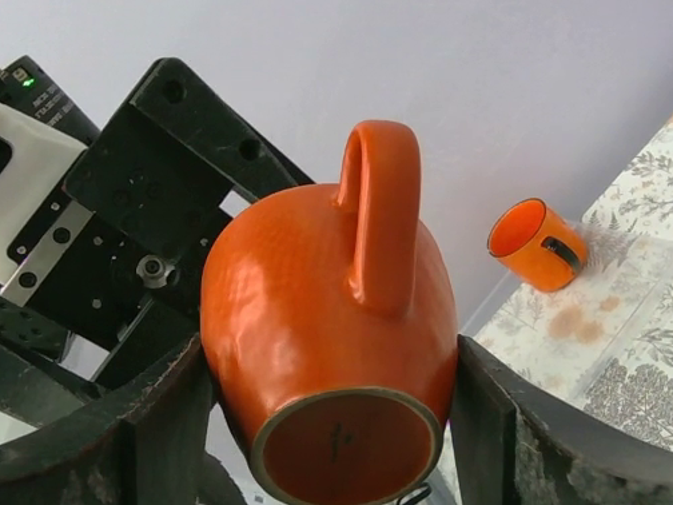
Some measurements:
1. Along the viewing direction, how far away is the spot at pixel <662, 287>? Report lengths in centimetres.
~58.2 centimetres
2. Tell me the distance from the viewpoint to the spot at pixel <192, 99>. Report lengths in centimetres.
~20.1 centimetres
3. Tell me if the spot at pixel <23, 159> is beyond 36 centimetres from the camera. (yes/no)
no
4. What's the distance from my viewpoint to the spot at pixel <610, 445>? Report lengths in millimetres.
~76 millimetres
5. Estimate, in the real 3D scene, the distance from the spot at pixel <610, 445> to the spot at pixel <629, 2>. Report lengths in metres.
~0.822 metres
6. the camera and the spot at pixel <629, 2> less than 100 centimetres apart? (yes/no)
yes
